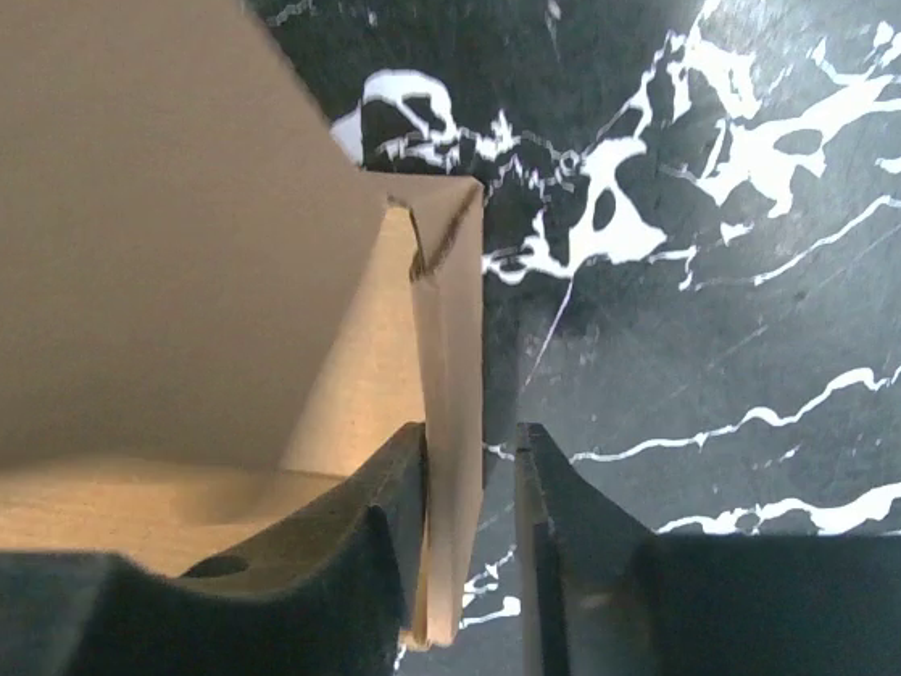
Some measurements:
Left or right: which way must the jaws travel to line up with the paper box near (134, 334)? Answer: left
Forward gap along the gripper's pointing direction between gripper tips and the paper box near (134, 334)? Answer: ~4.4 cm
